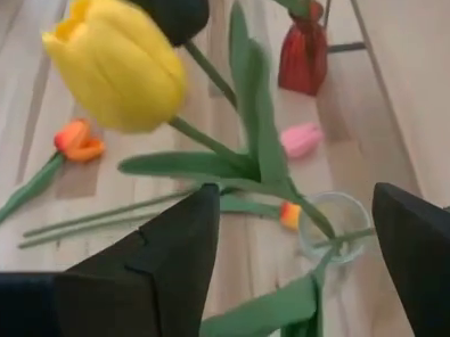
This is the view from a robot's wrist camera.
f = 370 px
(1) How far does the red vase sit to either side of the jaws? (in centimeters)
Solution: right 4
(2) Estimate the distance between the fingertips and the orange tulip near (80, 147). (in centimeters) Leave out the unit.
Solution: 38
(3) Would the green stem near (31, 189) remain out ahead of the end effector after it moves 40 cm forward?
Solution: No.
(4) Project the fingertip-to-red vase vector onto the approach axis: how long is it? (in centimeters) Leave out the unit.
Solution: 34
(5) What left-right shift would put the TCP in line with the green stem near (31, 189)? (in centimeters)
Solution: left 27
